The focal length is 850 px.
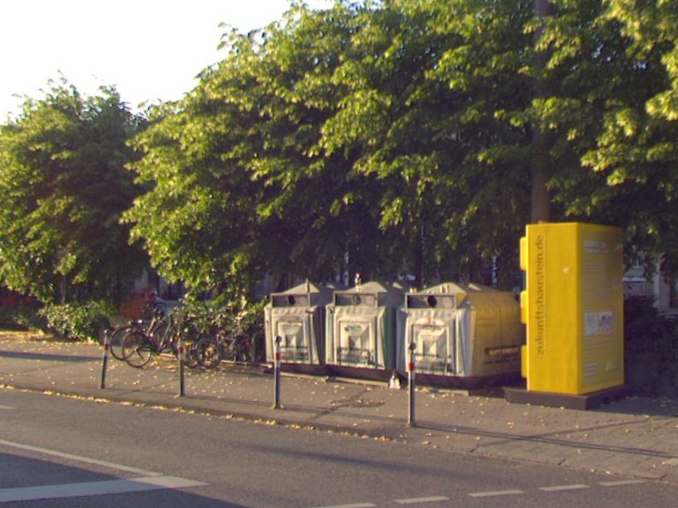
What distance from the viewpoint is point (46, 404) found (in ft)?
41.7

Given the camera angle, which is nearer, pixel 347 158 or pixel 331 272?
pixel 347 158

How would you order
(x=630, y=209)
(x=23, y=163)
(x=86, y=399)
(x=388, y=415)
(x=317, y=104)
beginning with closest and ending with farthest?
(x=388, y=415) → (x=630, y=209) → (x=86, y=399) → (x=317, y=104) → (x=23, y=163)

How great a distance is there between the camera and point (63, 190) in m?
25.9

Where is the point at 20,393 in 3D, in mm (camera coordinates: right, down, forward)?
(-5379, 2294, 14450)

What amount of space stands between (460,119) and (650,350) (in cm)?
446

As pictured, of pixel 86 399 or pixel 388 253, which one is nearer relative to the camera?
pixel 86 399

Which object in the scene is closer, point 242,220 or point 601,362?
point 601,362

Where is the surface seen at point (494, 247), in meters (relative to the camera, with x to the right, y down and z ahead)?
(2.52, -0.10, 13.84)

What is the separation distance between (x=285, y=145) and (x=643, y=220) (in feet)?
23.1

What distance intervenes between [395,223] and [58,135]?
1539cm

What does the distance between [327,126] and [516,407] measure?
23.6ft

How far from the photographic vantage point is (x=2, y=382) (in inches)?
614

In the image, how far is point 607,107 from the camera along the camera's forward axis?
12346 millimetres

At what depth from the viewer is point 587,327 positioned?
11.4 m

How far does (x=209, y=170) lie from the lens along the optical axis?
59.4 ft

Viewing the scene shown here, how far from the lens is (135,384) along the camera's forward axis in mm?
15220

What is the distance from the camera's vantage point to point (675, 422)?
34.8ft

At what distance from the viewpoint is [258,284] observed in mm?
17776

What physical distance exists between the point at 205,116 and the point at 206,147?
1.38 m

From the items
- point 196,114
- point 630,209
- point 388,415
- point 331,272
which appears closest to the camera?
point 388,415

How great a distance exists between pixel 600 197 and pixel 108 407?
305 inches

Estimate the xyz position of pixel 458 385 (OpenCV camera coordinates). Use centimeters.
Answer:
(176, 189, 1255)
